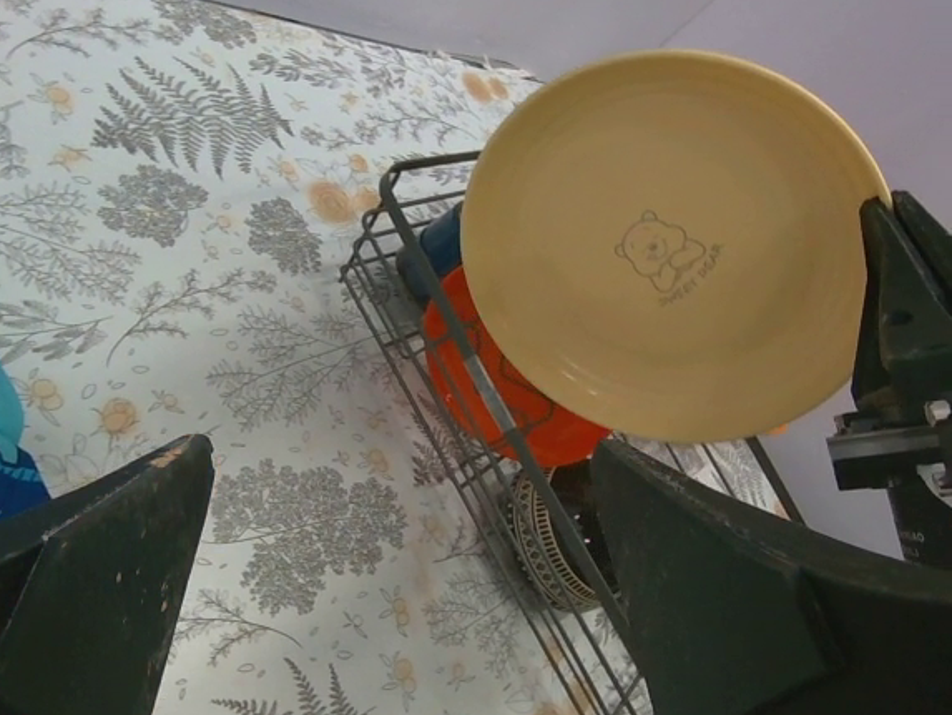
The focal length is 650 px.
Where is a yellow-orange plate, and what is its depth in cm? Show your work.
Location: (662, 246)
Opposite edges: (626, 431), (708, 54)
Span in the image = √((708 - 626)² + (431 - 54)²) = 386 px
Physical span ≈ 17.9 cm
Depth = focal length · physical span / span in the image = 650 · 17.9 / 386 = 30.1 cm
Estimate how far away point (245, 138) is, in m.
0.48
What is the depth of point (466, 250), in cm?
34.5
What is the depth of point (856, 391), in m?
0.25
